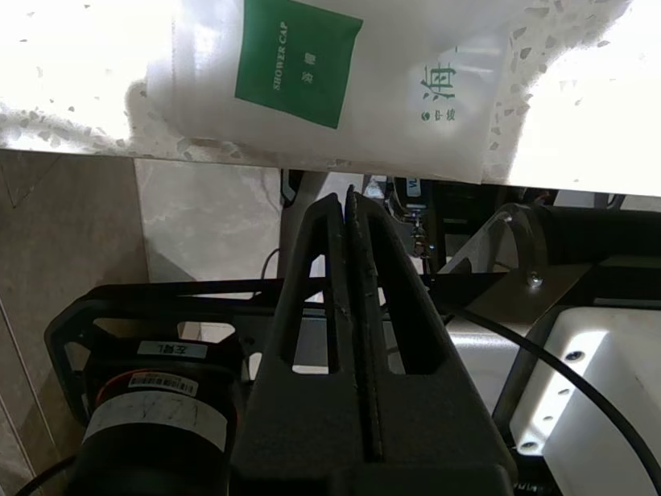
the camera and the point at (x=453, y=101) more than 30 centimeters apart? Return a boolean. false
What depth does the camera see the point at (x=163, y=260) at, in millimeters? 1377 millimeters
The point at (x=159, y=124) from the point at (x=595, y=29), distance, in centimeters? 12.4 centimeters
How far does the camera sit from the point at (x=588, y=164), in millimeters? 165 millimeters
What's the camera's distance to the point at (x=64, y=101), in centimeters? 14.9 centimeters
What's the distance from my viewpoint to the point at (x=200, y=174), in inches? 47.5 inches
